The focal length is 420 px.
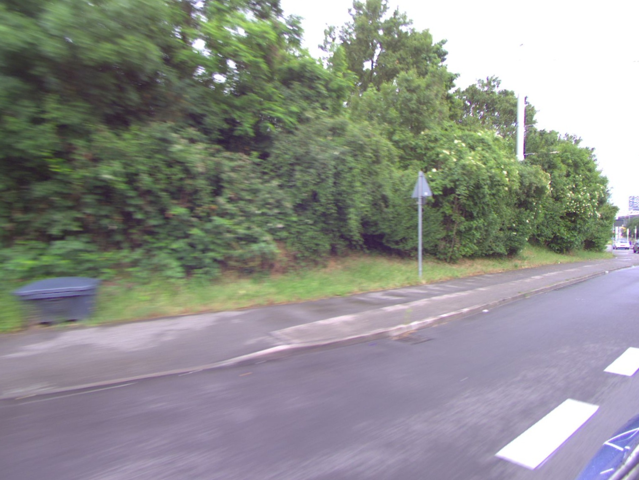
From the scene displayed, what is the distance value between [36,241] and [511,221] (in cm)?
1902

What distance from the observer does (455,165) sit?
14.8 meters

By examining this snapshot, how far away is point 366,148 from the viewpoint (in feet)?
35.3

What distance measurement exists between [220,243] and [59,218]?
337 cm

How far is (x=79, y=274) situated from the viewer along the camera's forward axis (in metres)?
8.07

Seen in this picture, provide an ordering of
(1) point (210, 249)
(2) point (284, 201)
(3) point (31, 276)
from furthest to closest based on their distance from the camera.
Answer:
(2) point (284, 201), (1) point (210, 249), (3) point (31, 276)

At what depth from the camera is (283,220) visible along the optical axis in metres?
10.5

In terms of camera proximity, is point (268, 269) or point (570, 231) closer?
point (268, 269)

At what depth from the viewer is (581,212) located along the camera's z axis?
2691 centimetres

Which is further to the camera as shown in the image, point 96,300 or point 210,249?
point 210,249

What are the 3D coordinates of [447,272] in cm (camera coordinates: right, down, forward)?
(412, 101, 1408)

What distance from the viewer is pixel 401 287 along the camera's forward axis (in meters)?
11.3

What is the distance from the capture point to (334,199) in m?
11.7

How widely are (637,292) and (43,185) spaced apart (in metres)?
15.3

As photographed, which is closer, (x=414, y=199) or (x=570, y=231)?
(x=414, y=199)

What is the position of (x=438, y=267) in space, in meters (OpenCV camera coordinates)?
(3.93, 0.90, 14.41)

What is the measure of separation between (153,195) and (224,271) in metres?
2.38

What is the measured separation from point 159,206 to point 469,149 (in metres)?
12.3

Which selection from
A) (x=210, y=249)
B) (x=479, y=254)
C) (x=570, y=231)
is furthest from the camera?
(x=570, y=231)

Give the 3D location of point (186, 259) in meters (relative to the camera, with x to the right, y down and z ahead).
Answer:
(-2.98, 0.42, 9.10)

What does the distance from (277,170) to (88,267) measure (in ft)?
17.4

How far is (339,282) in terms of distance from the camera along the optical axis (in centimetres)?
1051

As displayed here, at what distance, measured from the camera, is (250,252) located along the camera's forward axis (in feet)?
31.5
